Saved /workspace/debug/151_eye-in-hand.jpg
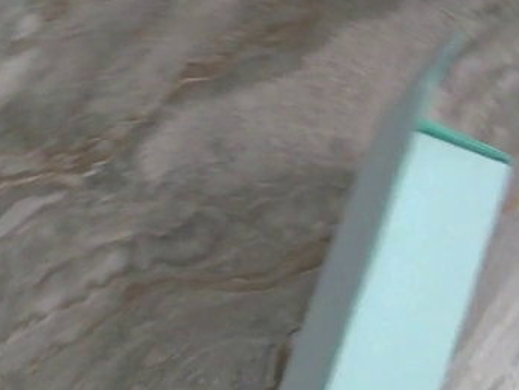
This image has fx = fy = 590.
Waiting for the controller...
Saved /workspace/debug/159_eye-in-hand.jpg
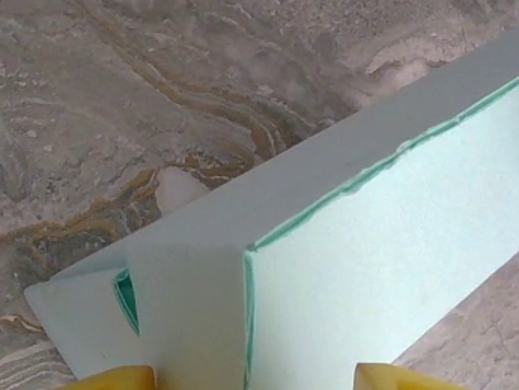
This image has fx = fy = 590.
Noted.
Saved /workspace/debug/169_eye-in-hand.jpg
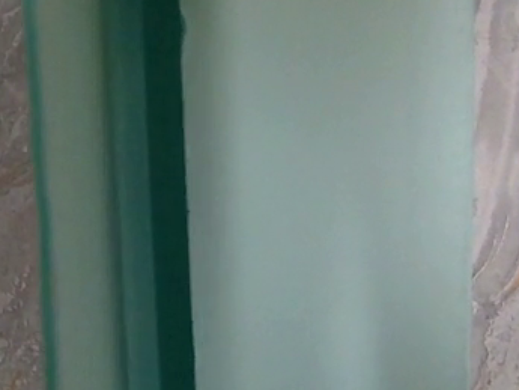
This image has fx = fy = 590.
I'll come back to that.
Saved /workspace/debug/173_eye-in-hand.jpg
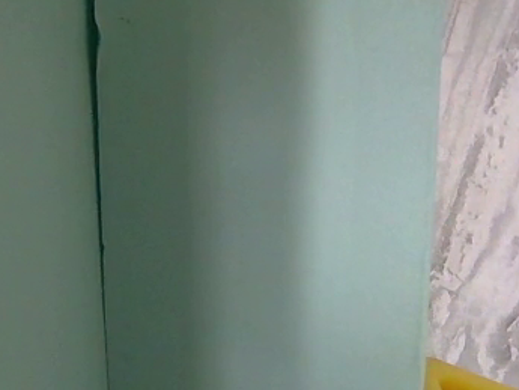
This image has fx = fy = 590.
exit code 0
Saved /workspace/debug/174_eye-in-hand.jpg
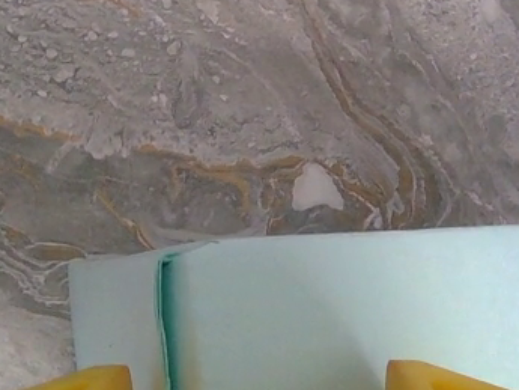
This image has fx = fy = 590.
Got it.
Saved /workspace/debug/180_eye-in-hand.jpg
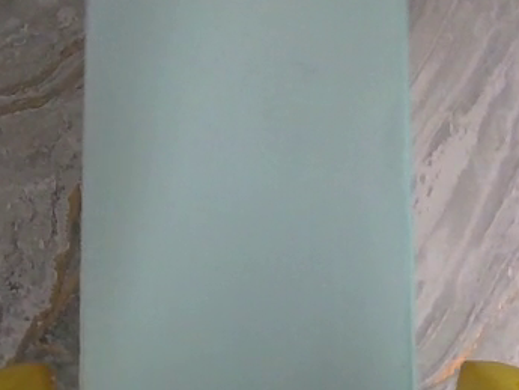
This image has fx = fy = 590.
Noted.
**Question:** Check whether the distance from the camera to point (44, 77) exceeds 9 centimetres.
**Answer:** yes

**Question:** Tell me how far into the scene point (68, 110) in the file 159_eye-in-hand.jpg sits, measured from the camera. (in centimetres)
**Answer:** 19.8

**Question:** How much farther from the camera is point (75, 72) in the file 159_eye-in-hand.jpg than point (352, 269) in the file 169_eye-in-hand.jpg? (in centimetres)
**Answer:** 12.7

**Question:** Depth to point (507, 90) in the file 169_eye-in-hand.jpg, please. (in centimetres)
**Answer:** 17.2

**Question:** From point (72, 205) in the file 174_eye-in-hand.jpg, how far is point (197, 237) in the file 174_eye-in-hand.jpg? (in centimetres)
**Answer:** 4.2

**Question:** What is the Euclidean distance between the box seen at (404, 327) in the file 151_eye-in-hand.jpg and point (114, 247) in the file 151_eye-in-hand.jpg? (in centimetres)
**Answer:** 17.2

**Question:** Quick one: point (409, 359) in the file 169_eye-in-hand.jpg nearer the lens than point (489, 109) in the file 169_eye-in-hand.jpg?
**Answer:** yes

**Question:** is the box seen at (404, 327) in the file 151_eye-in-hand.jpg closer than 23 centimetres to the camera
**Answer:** yes

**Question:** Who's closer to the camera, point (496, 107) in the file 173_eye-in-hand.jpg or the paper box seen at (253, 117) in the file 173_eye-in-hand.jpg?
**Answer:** paper box seen at (253, 117) in the file 173_eye-in-hand.jpg

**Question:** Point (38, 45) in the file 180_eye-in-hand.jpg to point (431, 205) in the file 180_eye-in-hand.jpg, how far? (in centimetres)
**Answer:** 12.9

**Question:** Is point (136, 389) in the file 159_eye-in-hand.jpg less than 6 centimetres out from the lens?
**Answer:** no

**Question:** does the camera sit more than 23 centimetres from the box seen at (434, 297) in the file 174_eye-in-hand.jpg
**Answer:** no

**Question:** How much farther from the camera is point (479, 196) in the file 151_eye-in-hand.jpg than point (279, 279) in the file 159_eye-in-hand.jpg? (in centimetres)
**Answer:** 8.6

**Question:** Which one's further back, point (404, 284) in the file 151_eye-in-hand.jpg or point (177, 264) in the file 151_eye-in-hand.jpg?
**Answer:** point (177, 264) in the file 151_eye-in-hand.jpg

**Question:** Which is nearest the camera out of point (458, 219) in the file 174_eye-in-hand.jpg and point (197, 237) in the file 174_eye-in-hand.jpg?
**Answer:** point (197, 237) in the file 174_eye-in-hand.jpg

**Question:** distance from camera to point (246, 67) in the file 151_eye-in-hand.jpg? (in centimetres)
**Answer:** 31.3

